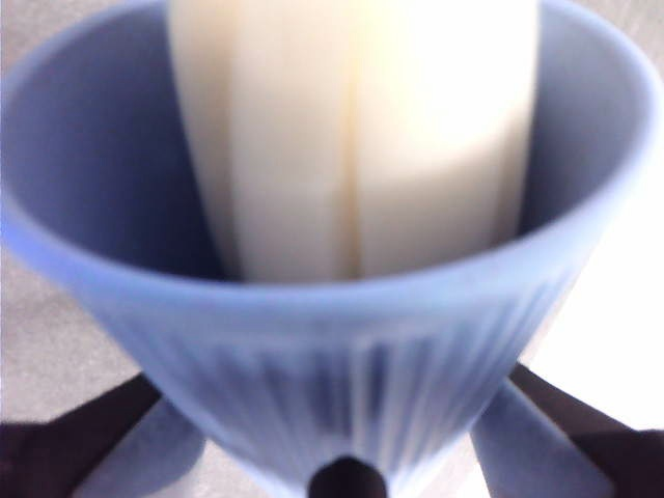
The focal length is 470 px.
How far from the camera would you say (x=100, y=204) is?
81 millimetres

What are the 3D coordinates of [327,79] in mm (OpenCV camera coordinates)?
(-3, -37, 104)

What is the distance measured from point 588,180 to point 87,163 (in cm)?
8.1

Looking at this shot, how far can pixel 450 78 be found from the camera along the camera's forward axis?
100mm

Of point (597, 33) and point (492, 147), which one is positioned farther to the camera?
point (492, 147)

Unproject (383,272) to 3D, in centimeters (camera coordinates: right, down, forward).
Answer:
(1.1, 0.6, 11.7)

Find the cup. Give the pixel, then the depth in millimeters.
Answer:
(342, 342), 53 millimeters

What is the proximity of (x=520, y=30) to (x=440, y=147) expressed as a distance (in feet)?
0.091

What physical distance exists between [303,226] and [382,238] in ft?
0.065

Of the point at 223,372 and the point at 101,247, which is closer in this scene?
the point at 223,372

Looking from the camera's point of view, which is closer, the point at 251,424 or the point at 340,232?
the point at 251,424

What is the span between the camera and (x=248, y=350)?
0.054 m

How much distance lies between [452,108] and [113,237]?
0.073 m

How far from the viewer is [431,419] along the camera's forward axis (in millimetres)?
72

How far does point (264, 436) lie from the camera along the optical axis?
0.071 m

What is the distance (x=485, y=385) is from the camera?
0.075 meters

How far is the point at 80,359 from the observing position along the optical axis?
199 mm

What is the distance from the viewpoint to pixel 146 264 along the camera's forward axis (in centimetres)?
9.4
